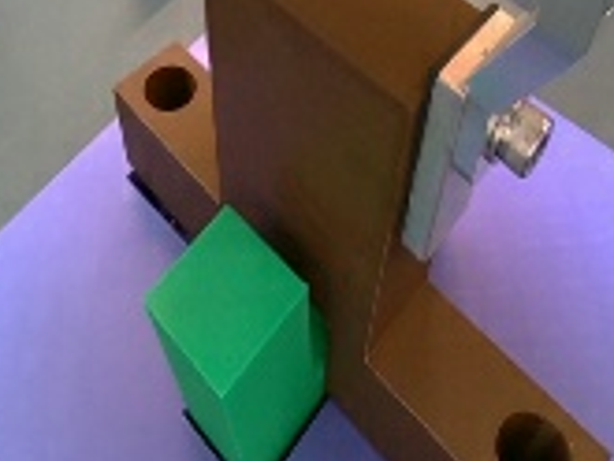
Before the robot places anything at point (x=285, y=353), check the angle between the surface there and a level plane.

~89°

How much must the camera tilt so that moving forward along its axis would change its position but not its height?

~55°

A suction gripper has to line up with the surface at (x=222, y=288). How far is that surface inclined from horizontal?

~4°

